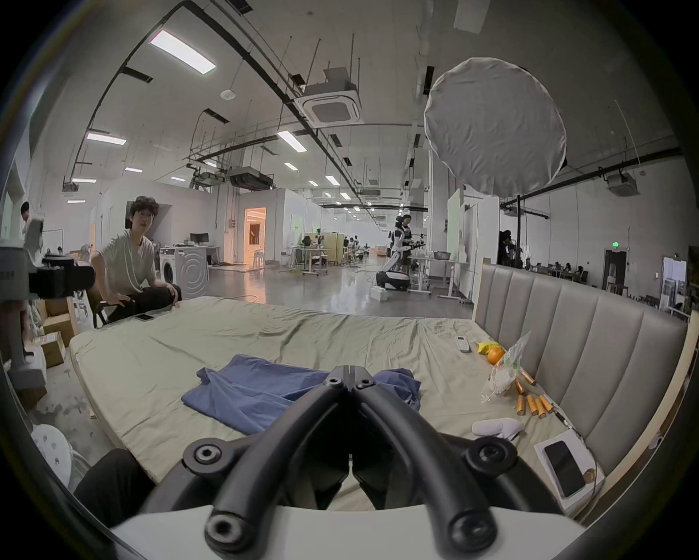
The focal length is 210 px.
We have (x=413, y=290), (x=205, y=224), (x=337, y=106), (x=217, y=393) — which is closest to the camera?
(x=217, y=393)

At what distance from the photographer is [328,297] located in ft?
11.87

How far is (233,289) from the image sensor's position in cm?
378.8

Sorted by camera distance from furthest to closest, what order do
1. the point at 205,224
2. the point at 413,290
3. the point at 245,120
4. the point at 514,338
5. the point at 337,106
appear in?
the point at 205,224, the point at 245,120, the point at 413,290, the point at 337,106, the point at 514,338

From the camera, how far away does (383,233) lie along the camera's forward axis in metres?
7.54

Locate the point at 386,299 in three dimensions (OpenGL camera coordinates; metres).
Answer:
(0.629, -0.336, -3.544)

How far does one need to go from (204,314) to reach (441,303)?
3403 millimetres

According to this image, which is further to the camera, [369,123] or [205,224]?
[205,224]

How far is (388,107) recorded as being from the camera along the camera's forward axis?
4.70 meters

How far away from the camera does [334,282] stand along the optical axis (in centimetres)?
503.6

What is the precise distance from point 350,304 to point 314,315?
2.15 metres

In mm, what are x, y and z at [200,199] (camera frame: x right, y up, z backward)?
(-5771, 3090, -6239)

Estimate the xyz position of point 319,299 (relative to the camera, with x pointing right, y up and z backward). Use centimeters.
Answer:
(-52.5, -33.6, -348.7)

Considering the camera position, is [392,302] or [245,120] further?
[245,120]

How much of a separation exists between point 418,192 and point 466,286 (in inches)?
198.20

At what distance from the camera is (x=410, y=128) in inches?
220.22

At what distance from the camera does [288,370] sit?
602mm

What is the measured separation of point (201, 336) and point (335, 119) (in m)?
3.99

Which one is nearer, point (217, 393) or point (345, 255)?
point (217, 393)

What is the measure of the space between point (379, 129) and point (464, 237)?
197.08 inches

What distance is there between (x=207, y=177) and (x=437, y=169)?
8.02m

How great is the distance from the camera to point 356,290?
168.31 inches

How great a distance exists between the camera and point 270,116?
196.11 inches
